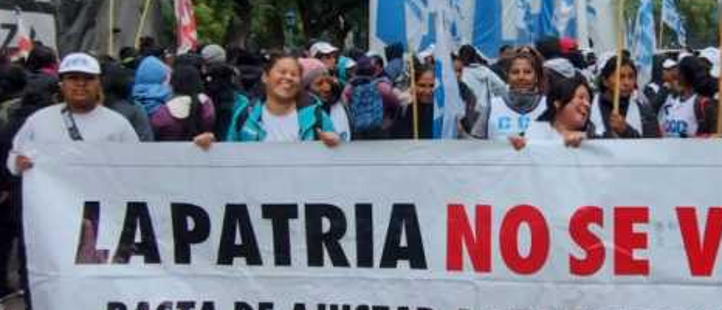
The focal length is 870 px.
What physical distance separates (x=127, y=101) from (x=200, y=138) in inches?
66.2

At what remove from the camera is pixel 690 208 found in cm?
340

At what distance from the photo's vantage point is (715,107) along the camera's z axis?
6.09m

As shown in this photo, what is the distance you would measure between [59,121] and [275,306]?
163cm

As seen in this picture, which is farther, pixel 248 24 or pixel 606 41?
pixel 248 24

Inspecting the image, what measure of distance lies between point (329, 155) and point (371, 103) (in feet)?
7.11

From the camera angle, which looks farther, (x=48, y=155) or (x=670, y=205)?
(x=48, y=155)

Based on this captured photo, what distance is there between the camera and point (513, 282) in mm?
3647

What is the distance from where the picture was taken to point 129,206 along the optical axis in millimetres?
4245

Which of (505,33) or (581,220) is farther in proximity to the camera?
(505,33)

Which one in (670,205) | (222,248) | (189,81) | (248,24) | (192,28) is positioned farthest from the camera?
(248,24)

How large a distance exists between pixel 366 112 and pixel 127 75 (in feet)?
4.91

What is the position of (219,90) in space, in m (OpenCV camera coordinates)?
(-1.08, -0.52, 7.17)

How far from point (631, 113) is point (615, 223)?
110 inches

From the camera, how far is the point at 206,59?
755cm

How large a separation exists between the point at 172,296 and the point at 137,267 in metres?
0.22

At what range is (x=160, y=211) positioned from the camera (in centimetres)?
420

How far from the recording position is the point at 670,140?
3.39 metres

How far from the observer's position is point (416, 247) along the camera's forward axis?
3801 millimetres

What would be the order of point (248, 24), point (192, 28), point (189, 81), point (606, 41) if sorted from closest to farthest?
point (189, 81), point (192, 28), point (606, 41), point (248, 24)

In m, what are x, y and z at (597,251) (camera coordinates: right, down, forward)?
(0.98, 0.41, 3.53)

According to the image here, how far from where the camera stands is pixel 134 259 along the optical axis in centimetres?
423

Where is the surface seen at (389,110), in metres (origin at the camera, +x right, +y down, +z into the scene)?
(0.24, -0.35, 7.01)
